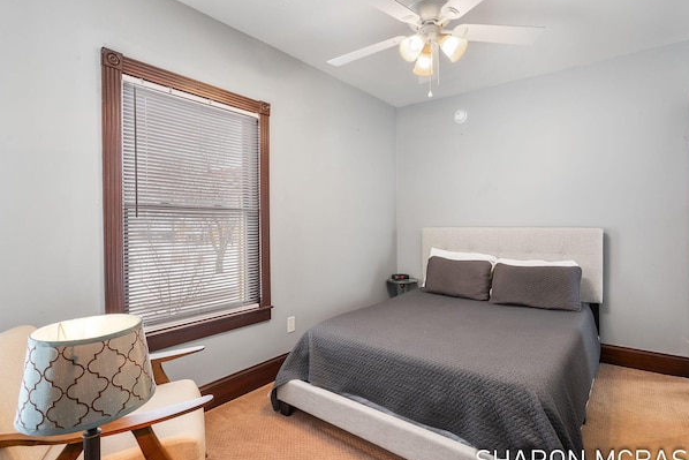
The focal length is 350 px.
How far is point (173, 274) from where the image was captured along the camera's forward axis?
2216mm

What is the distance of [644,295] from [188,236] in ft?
11.6

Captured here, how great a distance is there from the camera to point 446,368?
5.49 feet

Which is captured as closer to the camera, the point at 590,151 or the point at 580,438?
the point at 580,438

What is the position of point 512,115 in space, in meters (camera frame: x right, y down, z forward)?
(1.64, -1.11, 3.39)

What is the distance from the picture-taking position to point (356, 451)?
1.92 metres

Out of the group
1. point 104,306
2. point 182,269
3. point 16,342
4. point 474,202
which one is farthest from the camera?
point 474,202

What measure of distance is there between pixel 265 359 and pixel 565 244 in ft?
8.96

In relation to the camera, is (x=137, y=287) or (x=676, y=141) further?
(x=676, y=141)

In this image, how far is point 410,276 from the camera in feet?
13.4

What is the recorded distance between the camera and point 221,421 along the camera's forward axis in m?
2.23

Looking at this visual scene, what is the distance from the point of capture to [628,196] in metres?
2.86

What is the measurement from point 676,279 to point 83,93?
4181 millimetres

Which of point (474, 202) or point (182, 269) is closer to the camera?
point (182, 269)

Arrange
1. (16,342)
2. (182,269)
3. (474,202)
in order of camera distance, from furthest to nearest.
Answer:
(474,202)
(182,269)
(16,342)

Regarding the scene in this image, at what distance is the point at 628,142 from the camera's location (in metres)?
2.85

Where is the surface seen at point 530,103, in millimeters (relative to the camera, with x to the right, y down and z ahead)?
(1767, -1201, 3300)

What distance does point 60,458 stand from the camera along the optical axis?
112 cm

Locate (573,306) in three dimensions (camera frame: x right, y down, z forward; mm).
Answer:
(1727, 573, 2605)

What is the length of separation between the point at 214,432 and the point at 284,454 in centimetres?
50

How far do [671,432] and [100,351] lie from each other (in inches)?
113

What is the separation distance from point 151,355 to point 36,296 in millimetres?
598

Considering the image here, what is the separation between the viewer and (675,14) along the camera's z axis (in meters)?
2.29
